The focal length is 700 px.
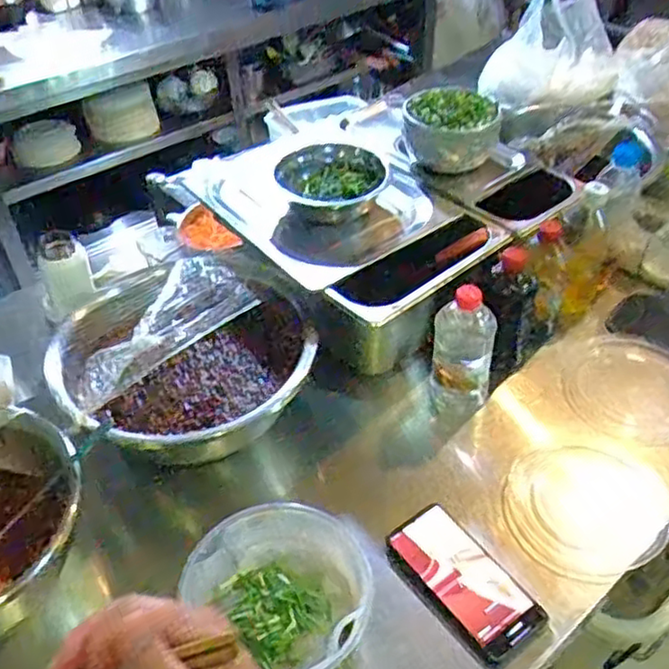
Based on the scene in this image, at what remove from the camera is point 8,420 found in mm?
761

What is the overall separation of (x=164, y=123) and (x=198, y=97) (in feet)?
0.505

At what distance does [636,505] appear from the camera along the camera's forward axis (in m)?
0.900

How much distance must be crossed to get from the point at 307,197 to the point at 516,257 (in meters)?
0.298

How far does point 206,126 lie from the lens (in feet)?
8.069

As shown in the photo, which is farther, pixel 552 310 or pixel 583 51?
pixel 583 51

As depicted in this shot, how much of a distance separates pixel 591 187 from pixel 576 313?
176mm

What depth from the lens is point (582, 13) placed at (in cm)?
175.4

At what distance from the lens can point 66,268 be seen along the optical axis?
3.323 ft

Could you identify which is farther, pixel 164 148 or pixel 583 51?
pixel 164 148

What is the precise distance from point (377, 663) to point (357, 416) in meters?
0.339

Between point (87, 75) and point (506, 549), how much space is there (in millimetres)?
2193

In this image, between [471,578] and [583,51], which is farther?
[583,51]

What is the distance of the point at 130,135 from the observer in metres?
2.474

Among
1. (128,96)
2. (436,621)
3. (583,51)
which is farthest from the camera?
(128,96)

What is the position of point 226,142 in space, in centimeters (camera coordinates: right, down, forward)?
(-37.8, -67.5, 244.9)

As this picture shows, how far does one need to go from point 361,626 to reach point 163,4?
254.1 cm

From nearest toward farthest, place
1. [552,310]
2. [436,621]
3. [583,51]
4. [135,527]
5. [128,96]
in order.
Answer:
[436,621]
[135,527]
[552,310]
[583,51]
[128,96]

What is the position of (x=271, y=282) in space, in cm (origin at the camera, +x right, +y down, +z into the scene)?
(-8.3, -6.9, 92.6)

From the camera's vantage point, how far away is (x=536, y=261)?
2.921 feet

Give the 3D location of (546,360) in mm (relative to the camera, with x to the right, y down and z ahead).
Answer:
(290, 35, 952)

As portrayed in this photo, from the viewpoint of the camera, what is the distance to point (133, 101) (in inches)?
97.06

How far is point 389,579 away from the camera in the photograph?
0.693 meters
